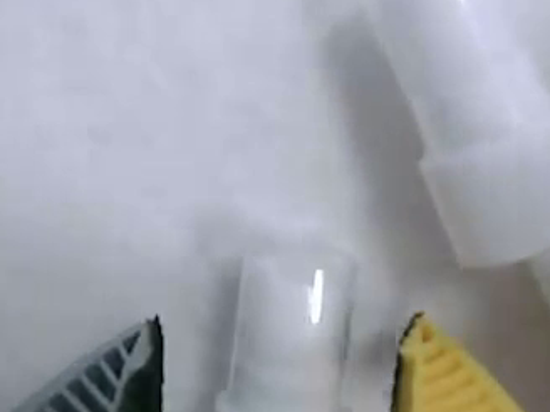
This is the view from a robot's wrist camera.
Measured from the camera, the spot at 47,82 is 14.7 centimeters away.
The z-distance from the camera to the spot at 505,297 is 15.1 centimeters.
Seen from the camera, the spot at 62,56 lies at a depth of 14.7 centimeters.
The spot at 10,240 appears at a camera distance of 15.1 centimeters.
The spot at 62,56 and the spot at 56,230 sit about 3.5 centimeters from each other.
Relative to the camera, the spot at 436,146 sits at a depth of 13.5 centimeters.
